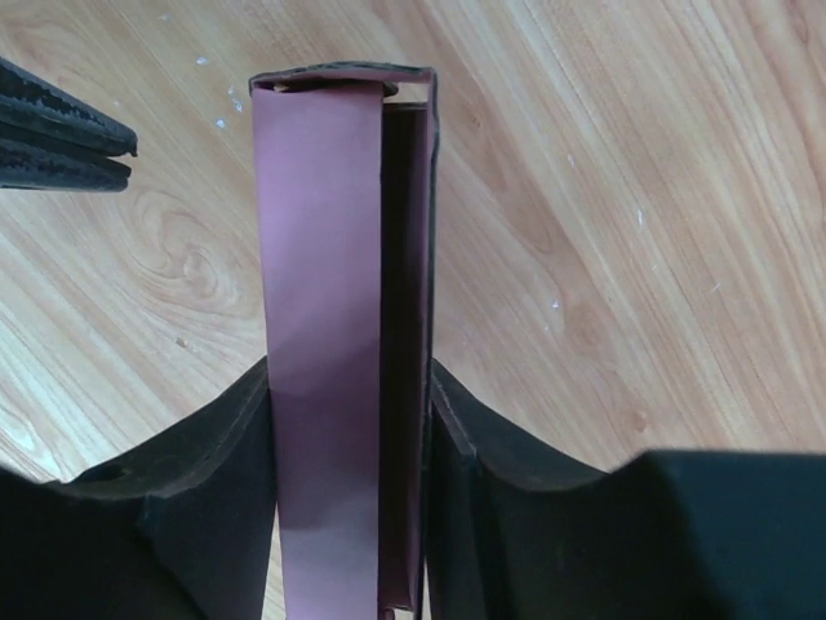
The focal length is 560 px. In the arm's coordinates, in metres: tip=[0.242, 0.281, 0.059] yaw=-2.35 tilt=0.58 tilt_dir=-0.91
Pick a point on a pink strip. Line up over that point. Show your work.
Pink strip: pixel (319, 125)
Spot straight below the gripper: (327, 373)
Error right in the image ≈ -0.002 m
Error up in the image ≈ 0.063 m
Image right, in the arm's axes = (cos(yaw), sin(yaw)) = (cos(-2.35), sin(-2.35)) = (-0.703, -0.711)
Image up, in the arm's axes = (-sin(yaw), cos(yaw)) = (0.711, -0.703)
Move = error right × image right + error up × image up = -0.002 × (-0.703, -0.711) + 0.063 × (0.711, -0.703) = (0.046, -0.043) m
New position = tip + move = (0.242, 0.281) + (0.046, -0.043) = (0.288, 0.238) m
Length of the move = √(0.046² + (-0.043)²) = 0.063 m
Lined up before the move (within 0.02 m)? 0.063 ≥ 0.02, so no
